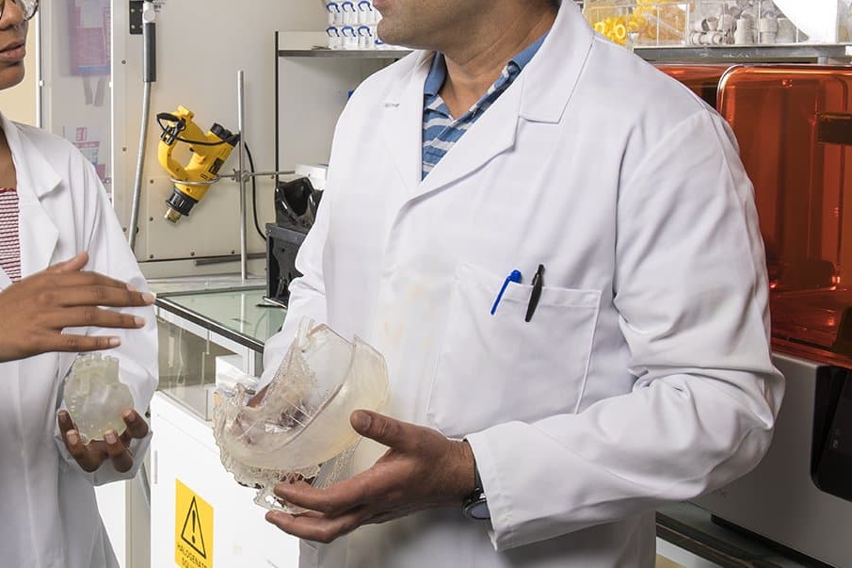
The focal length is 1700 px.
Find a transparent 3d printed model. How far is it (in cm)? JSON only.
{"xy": [301, 413], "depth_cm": 182.9}
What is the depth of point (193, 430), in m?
2.789
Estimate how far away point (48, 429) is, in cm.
197.1
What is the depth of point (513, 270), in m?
1.871
